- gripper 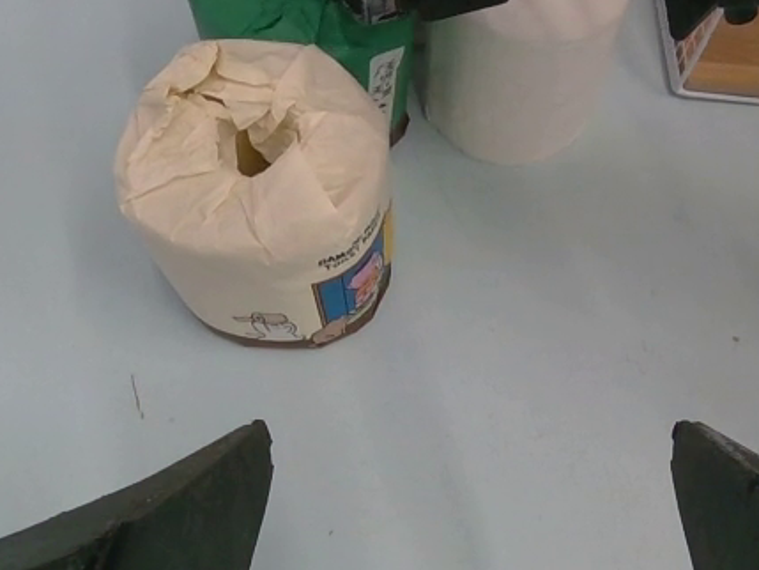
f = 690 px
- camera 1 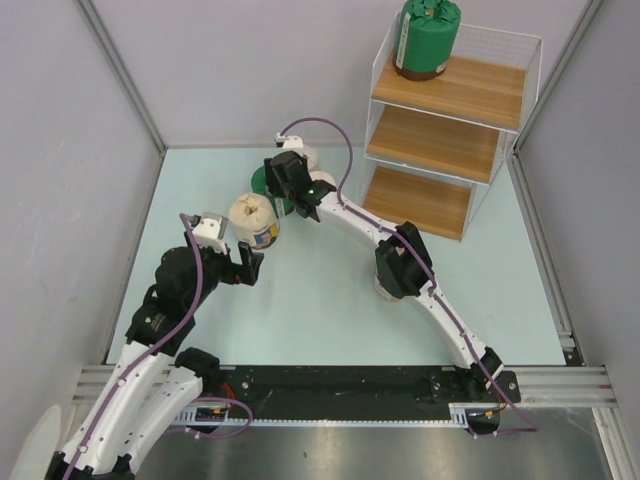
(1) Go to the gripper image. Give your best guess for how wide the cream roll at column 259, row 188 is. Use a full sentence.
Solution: The physical width of the cream roll at column 259, row 188 comes out to 4.3 in.
